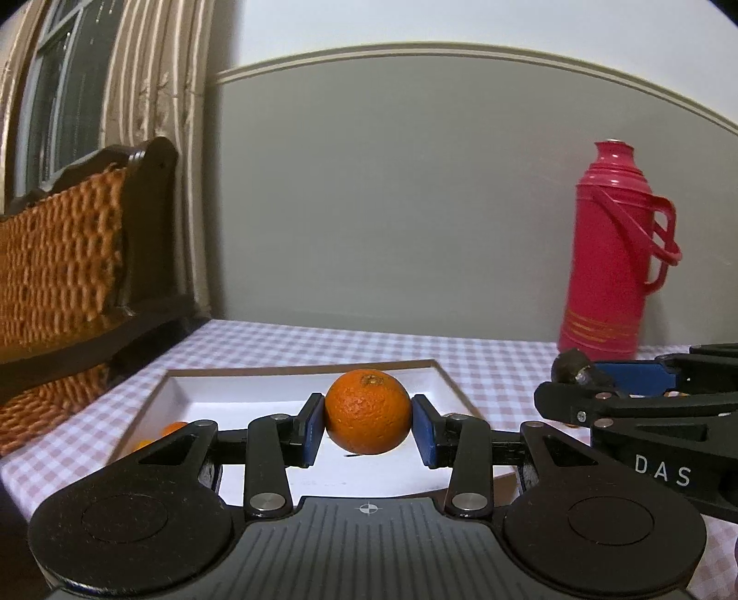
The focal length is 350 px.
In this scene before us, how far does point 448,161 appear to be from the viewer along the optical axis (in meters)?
0.561

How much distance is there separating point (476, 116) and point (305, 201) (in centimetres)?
36.1

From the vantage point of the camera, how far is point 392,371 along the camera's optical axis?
408 mm

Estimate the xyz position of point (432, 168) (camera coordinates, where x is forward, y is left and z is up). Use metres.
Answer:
(0.571, -0.113, 0.269)

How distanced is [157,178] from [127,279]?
207 millimetres

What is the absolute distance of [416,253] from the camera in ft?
2.038

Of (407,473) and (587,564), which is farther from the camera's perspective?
(407,473)

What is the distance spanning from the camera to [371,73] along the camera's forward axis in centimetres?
53.3

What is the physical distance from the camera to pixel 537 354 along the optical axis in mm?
534

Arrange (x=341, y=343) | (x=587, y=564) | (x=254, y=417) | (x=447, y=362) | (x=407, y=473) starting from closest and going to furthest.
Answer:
1. (x=587, y=564)
2. (x=407, y=473)
3. (x=254, y=417)
4. (x=447, y=362)
5. (x=341, y=343)

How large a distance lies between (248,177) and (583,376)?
0.684 meters

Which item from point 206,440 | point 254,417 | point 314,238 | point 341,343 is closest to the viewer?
point 206,440

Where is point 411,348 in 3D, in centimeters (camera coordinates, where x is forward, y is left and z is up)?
(56.3, -6.9, -4.9)

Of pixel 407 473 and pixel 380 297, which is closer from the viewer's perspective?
pixel 407 473

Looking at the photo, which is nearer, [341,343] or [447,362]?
[447,362]

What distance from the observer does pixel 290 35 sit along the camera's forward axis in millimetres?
545

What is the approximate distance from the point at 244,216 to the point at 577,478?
0.718 m

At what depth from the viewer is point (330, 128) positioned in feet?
1.906

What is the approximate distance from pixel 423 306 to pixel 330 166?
319 mm

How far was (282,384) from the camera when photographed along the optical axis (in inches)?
15.27

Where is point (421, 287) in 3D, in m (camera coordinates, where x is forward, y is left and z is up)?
(0.638, -0.097, 0.057)

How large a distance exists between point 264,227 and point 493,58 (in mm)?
570

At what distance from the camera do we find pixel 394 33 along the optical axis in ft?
1.679
